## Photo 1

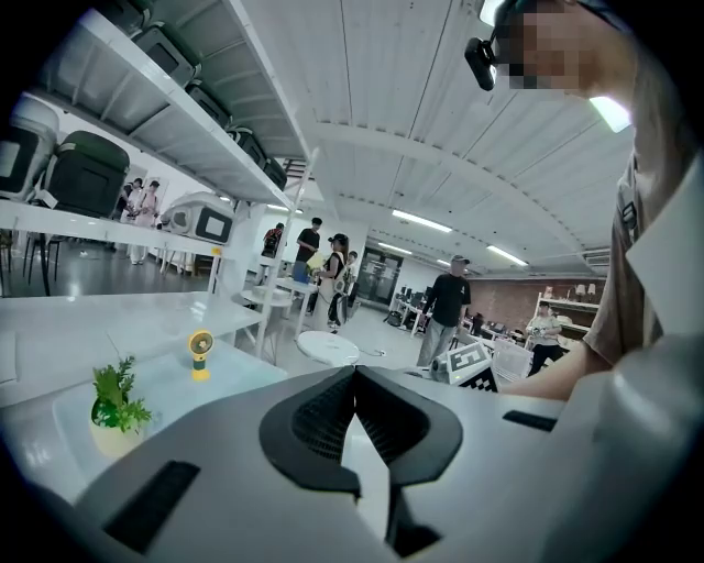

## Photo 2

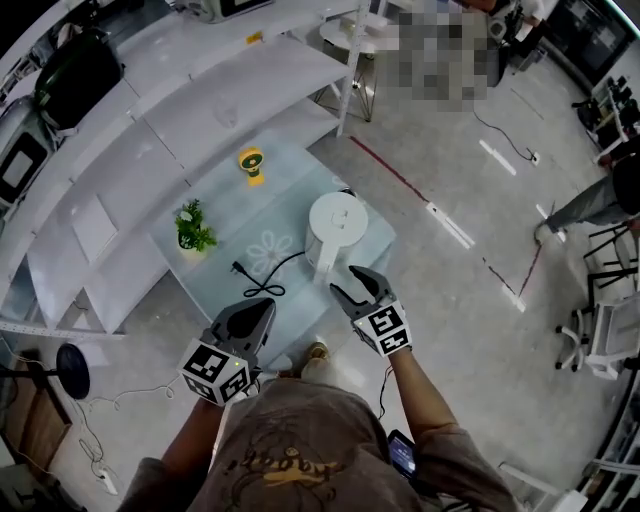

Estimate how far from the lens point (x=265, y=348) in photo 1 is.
Roughly 5.7 ft.
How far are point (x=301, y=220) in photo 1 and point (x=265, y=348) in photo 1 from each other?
About 13.4 ft apart.
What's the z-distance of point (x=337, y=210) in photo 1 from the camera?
It's about 14.8 ft away.
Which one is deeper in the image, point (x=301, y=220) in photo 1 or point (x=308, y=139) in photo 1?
Point (x=301, y=220) in photo 1 is further.
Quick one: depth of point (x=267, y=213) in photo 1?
About 15.3 ft.
